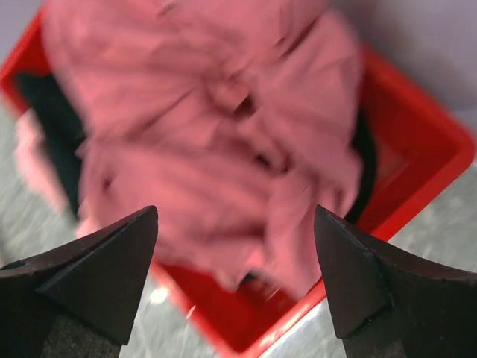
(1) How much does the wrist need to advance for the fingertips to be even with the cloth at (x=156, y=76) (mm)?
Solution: 134
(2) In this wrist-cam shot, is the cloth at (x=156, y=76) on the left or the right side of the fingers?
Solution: left
